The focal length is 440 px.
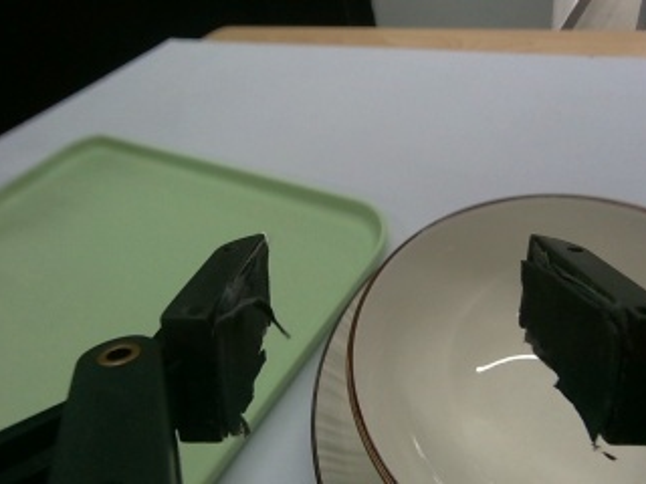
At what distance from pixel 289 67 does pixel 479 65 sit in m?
0.210

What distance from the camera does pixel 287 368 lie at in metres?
0.212

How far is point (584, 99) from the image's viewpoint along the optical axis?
30.3cm

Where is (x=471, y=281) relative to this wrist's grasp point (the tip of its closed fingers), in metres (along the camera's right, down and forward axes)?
(0.051, 0.010, 0.088)

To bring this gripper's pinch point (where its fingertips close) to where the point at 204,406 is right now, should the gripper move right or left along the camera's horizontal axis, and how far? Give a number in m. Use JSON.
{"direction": "left", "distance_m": 0.037}

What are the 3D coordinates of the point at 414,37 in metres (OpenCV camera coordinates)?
(0.109, -0.243, 0.510)

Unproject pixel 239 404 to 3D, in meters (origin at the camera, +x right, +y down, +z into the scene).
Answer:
(-0.015, 0.029, 0.078)

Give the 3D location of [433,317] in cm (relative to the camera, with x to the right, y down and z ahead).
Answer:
(5.0, 3.4, 19.3)

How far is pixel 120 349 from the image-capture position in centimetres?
7.0

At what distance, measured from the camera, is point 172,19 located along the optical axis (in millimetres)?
1242

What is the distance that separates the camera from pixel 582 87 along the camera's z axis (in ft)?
1.032

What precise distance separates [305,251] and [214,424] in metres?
0.199

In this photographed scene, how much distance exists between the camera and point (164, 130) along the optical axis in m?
0.457

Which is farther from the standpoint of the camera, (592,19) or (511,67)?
(592,19)

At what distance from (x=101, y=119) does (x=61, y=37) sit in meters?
0.696

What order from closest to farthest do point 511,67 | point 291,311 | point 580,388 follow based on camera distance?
point 580,388 → point 291,311 → point 511,67

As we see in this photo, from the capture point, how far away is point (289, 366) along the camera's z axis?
0.213 meters

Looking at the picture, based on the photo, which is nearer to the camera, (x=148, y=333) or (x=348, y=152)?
(x=148, y=333)

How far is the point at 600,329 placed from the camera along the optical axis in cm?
6.9

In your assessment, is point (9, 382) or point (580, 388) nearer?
point (580, 388)

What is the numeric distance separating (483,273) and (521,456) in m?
0.078

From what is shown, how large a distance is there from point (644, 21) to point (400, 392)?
172.1cm

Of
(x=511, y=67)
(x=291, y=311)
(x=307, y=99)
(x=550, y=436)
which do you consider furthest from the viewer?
(x=307, y=99)

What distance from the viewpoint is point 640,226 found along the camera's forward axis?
0.176 metres

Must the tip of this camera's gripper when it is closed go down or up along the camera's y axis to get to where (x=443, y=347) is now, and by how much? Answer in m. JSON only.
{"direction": "down", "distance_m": 0.038}

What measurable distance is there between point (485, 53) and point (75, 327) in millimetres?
395

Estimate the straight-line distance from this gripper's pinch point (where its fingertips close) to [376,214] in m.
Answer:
0.155
